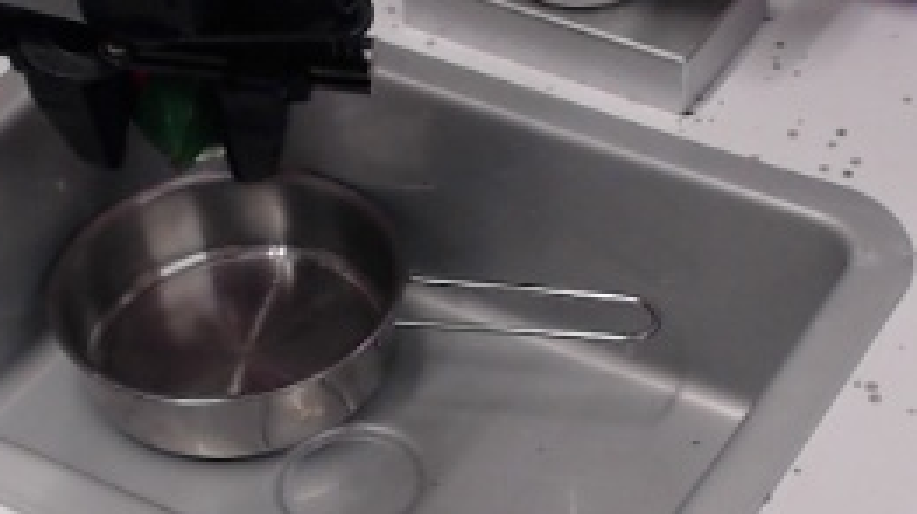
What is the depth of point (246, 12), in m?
0.493
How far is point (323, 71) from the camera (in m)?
0.510
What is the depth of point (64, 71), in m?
0.504
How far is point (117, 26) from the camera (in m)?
0.489
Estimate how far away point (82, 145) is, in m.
0.536
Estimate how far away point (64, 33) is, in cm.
50.7
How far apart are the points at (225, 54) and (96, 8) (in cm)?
3.6
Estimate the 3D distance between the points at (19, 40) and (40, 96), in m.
0.016
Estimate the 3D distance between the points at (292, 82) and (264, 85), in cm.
1.1
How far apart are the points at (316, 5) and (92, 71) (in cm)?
6.6
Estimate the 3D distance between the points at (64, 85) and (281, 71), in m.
0.053
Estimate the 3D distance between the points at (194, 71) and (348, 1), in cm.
4.7
